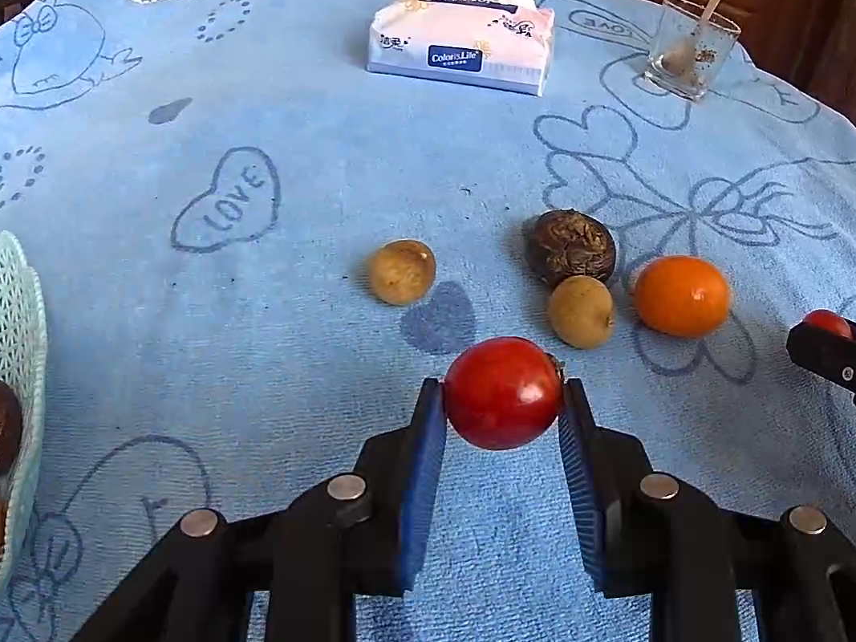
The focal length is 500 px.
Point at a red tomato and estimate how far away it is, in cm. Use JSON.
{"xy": [504, 392], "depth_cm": 11.2}
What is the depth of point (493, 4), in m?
0.321
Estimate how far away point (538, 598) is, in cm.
12.6
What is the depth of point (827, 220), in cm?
29.1
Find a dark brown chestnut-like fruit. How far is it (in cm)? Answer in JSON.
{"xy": [570, 246], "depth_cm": 20.7}
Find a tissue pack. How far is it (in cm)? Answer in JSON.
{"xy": [462, 38], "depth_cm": 30.8}
